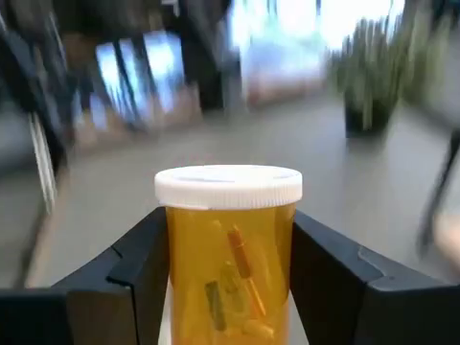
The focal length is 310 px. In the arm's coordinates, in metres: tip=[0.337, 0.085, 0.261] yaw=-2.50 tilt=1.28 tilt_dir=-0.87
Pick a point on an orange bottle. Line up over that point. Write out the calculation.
Orange bottle: pixel (230, 253)
Where the gripper would land: (233, 225)
Gap right in the image ≈ 0.000 m
Gap up in the image ≈ -0.022 m
Image right, in the arm's axes = (cos(yaw), sin(yaw)) = (cos(-2.50), sin(-2.50)) = (-0.801, -0.598)
Image up, in the arm's axes = (-sin(yaw), cos(yaw)) = (0.598, -0.801)
Move = gap right × image right + gap up × image up = 0.000 × (-0.801, -0.598) + (-0.022) × (0.598, -0.801) = (-0.013, 0.018) m
Goal = tip + move = (0.337, 0.085) + (-0.013, 0.018) = (0.324, 0.103) m
Distance to move = √((-0.013)² + 0.018²) = 0.022 m
Already lined up (within 0.02 m)? 0.022 ≥ 0.02, so no
